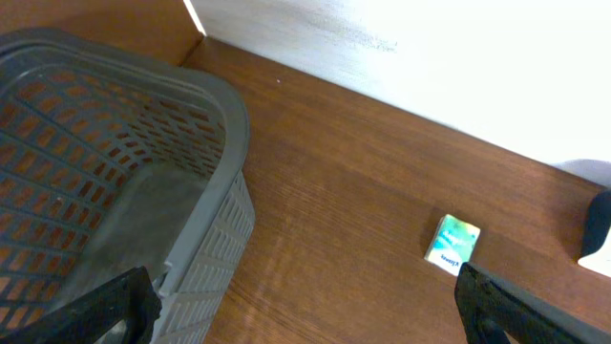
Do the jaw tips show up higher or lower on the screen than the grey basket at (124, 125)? Lower.
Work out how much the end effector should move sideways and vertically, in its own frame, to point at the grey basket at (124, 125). Left by 25.5 cm, then down by 5.8 cm.
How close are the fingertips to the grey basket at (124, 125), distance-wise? 43.2 cm.
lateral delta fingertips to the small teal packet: Right by 22.3 cm.
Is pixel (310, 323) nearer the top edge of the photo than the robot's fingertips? No.
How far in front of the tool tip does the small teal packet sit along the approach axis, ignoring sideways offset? 30.2 cm.
